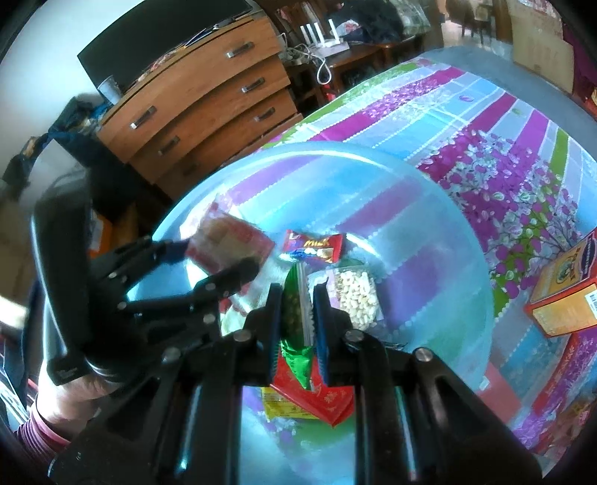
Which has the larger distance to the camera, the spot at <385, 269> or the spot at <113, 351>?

spot at <385, 269>

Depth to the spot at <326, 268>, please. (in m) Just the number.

0.284

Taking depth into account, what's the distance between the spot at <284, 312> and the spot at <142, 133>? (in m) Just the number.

0.875

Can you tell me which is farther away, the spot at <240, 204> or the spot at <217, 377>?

spot at <240, 204>

